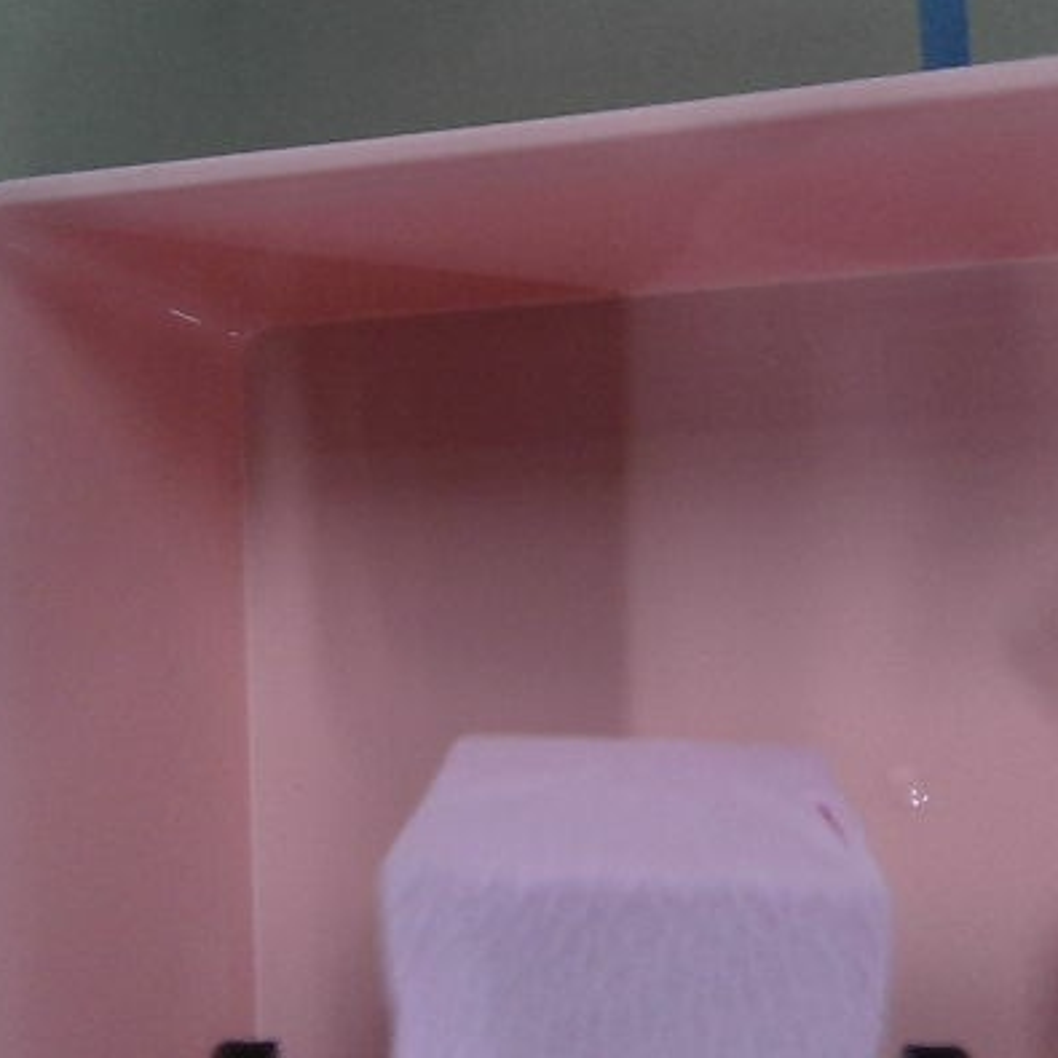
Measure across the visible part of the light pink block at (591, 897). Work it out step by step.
Physical size ≈ 7.2 cm
Edge pixels: (384, 897), (885, 897)
Size in pixels = 885 - 384 = 501 px
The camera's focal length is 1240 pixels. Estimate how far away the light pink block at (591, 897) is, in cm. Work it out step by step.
Depth = focal length × physical size / size in pixels = 1240 × 7.2 / 501 = 17.8 cm
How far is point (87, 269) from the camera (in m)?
0.245
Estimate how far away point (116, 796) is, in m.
0.248
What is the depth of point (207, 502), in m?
0.288
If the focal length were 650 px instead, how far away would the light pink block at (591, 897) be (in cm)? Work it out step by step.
Depth = focal length × physical size / size in pixels = 650 × 7.2 / 501 = 9.3 cm
